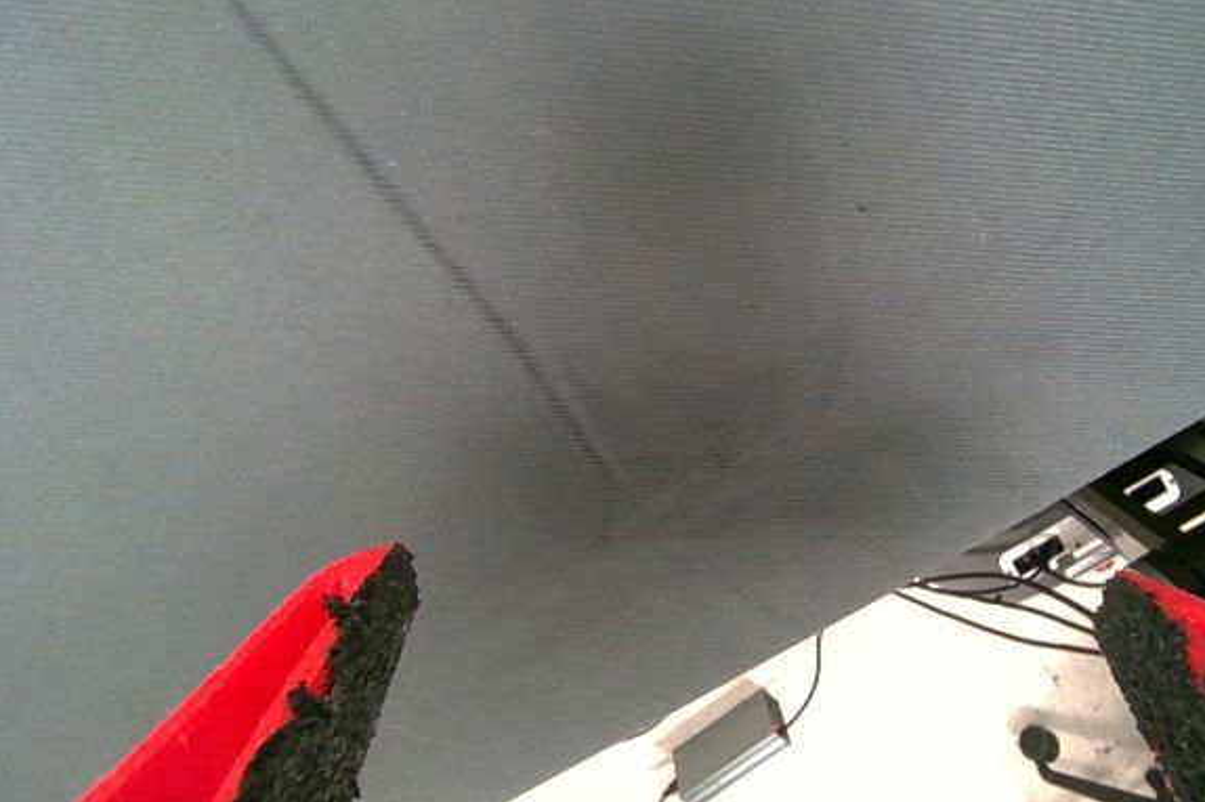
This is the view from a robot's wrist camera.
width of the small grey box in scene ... 9 cm
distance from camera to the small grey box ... 136 cm
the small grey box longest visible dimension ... 21 cm
